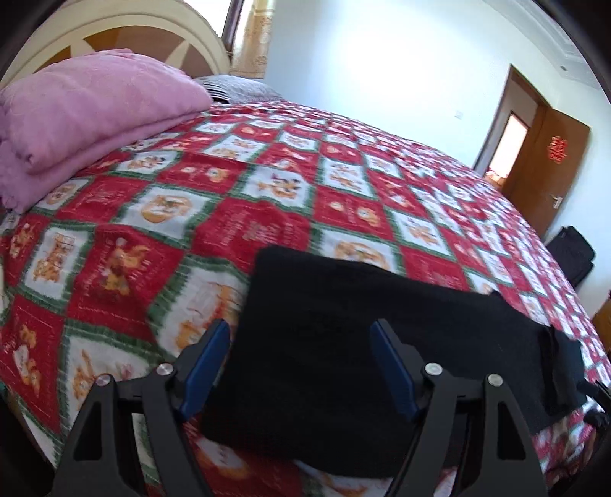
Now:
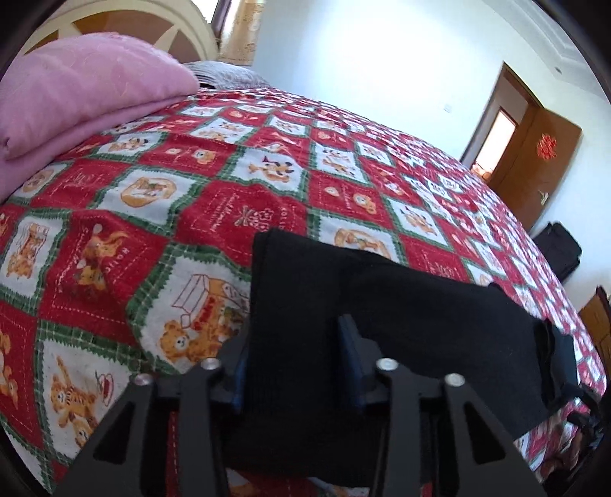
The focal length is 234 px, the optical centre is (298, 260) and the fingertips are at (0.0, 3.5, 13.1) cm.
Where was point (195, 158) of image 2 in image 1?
[208, 177]
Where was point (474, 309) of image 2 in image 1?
[473, 318]
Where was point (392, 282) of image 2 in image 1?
[389, 291]
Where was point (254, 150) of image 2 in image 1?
[264, 168]
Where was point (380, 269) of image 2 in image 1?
[376, 280]
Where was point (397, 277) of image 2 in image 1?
[394, 287]
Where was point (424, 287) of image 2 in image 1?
[421, 296]
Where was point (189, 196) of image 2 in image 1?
[203, 213]
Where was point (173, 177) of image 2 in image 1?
[188, 195]
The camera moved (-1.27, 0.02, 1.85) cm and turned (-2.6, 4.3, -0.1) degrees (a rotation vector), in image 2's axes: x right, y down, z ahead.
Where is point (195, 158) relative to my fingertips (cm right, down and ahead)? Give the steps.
Same point in image 1: (208, 177)
Lens distortion: too large to triangulate
Estimated depth ≈ 22.1 cm
Right of the camera ≈ -11.2 cm
Down from the camera ≈ -11.1 cm
Offset = (right, down, depth) - fingertips = (-11.2, -11.1, 22.1) - (0.0, 3.5, 13.1) = (-11.2, -14.6, 9.0) cm
Between the fingers? no
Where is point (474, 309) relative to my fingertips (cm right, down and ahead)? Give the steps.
Same point in image 1: (473, 318)
Lens distortion: too large to triangulate
Estimated depth ≈ 15.0 cm
Right of the camera ≈ 14.5 cm
Down from the camera ≈ 4.0 cm
Offset = (right, down, depth) - fingertips = (14.5, 4.0, 15.0) - (0.0, 3.5, 13.1) = (14.5, 0.5, 1.9) cm
Between the fingers? no
